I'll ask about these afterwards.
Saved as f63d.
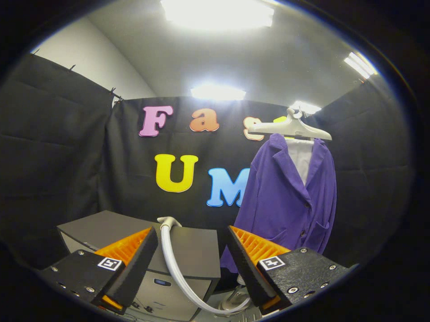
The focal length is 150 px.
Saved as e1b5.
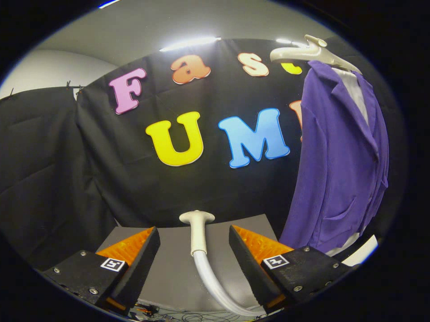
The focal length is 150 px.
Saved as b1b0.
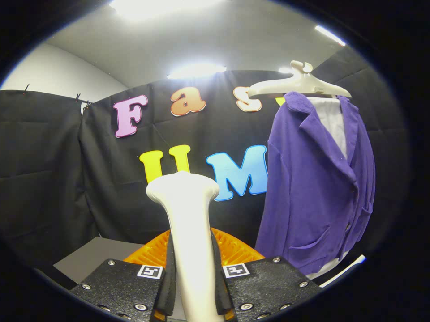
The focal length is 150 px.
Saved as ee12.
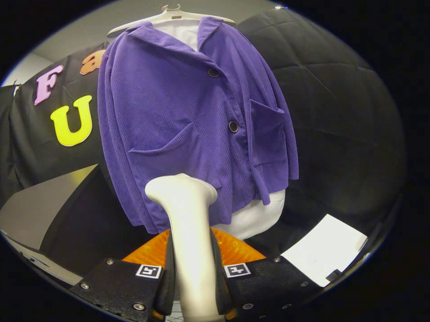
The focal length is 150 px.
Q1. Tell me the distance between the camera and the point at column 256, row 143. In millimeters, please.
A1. 268

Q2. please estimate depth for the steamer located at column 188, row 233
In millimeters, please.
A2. 110

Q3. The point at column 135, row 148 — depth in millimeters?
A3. 218

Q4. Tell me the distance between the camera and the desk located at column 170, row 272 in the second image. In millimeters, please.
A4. 225

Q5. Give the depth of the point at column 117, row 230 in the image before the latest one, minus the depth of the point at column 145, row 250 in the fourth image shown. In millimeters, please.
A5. 605

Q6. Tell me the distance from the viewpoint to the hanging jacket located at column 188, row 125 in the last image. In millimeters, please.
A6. 244

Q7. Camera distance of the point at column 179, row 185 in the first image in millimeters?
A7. 992

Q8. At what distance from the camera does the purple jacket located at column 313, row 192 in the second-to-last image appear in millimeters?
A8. 255

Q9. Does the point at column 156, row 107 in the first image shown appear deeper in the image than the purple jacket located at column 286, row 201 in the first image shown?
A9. yep

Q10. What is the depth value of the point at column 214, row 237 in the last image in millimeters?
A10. 113

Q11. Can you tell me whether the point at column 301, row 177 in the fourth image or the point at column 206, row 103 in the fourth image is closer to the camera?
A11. point at column 206, row 103 in the fourth image

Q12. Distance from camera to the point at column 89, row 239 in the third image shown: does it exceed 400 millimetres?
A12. yep

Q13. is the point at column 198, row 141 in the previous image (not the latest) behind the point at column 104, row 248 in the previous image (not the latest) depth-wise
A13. yep

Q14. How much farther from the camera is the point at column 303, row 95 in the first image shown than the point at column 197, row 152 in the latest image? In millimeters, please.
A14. 2527

